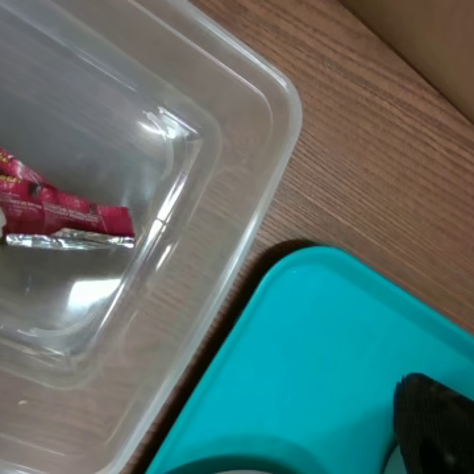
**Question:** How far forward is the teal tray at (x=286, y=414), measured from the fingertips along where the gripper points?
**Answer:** 15.2 centimeters

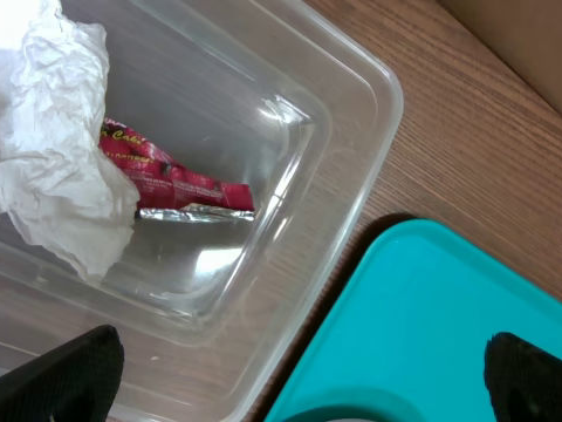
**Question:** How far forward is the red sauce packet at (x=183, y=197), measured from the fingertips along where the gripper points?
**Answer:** 12.8 centimeters

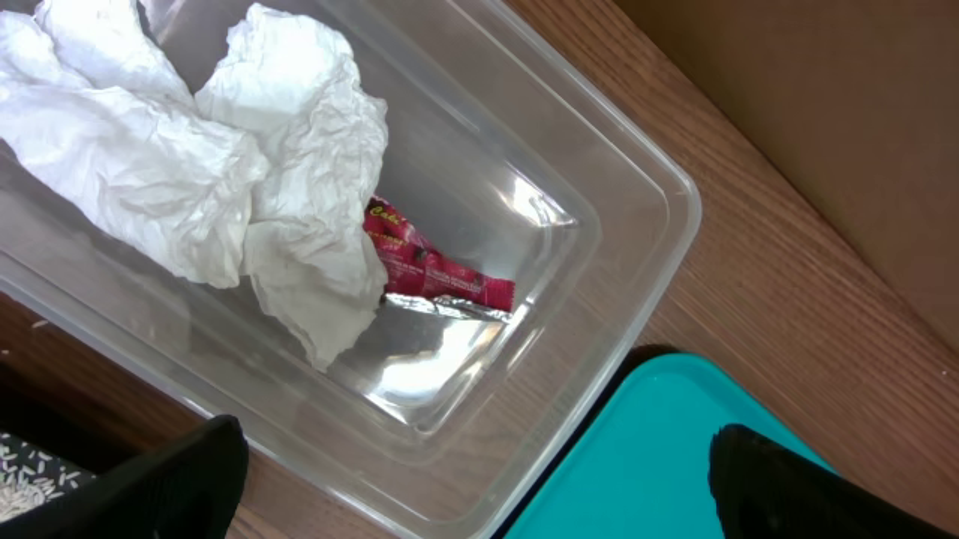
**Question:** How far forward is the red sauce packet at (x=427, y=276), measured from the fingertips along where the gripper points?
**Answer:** 15.8 centimeters

